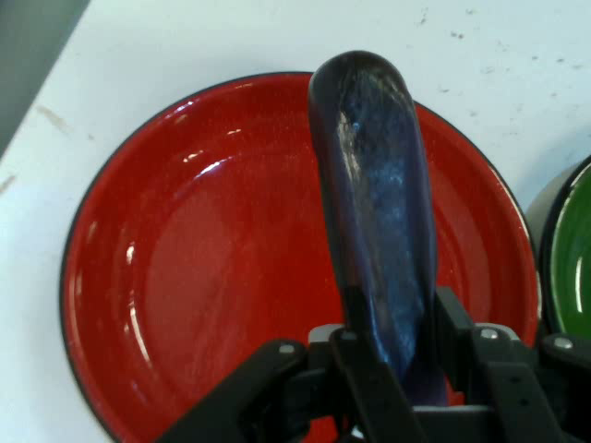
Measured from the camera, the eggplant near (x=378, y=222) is 6.7 inches away.
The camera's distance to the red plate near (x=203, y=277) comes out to 12.3 inches.
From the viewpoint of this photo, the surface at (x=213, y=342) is 11.8 inches away.
